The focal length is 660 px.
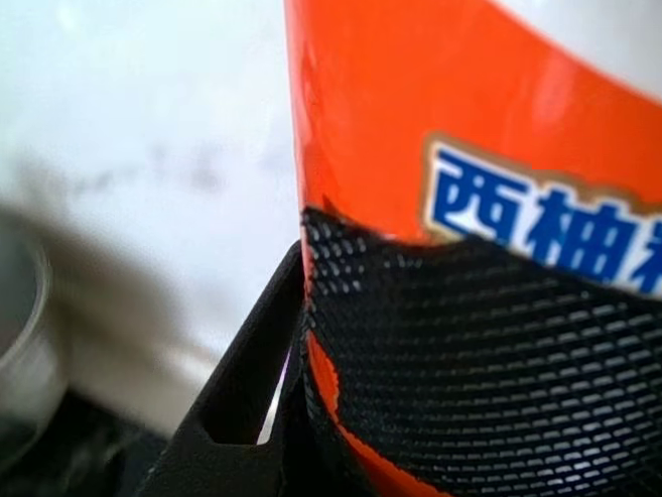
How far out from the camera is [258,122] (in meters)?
0.408

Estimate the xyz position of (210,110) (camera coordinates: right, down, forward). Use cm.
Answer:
(-7.3, -8.6, 42.3)

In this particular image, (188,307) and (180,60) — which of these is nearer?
(180,60)

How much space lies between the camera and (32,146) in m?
0.533

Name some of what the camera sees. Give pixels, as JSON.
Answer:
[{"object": "orange-and-white bottle", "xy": [615, 64]}]

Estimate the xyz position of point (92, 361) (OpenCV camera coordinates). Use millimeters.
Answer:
(-220, 106, 633)

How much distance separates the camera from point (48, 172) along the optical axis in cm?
54.5

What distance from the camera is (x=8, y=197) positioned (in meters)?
0.589

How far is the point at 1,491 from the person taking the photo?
529 mm

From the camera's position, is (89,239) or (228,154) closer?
(228,154)

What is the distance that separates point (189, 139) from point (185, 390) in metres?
0.256

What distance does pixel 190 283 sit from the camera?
0.547 m

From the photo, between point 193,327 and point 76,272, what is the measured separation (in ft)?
0.402

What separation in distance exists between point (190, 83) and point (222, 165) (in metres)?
0.057

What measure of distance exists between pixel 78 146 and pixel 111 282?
135mm

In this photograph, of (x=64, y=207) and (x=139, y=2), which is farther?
(x=64, y=207)

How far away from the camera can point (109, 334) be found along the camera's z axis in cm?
64.0

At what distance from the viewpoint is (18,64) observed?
0.484 m
